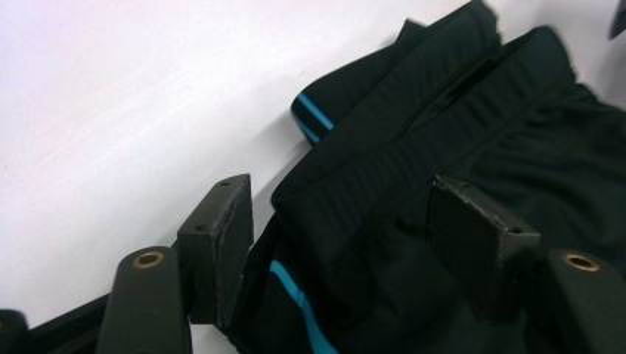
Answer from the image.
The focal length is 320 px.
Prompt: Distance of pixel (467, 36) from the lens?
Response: 16.6 centimetres.

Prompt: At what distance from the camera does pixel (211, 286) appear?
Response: 7.0 centimetres.

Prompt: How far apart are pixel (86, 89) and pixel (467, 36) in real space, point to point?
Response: 20.1 centimetres.

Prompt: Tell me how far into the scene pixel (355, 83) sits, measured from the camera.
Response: 15.1 centimetres.

